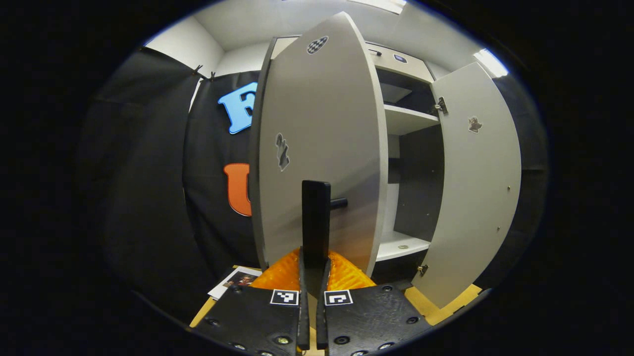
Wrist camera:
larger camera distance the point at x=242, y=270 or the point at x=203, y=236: the point at x=203, y=236
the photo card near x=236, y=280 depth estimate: 0.475 m
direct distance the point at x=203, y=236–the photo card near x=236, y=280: 0.406 m
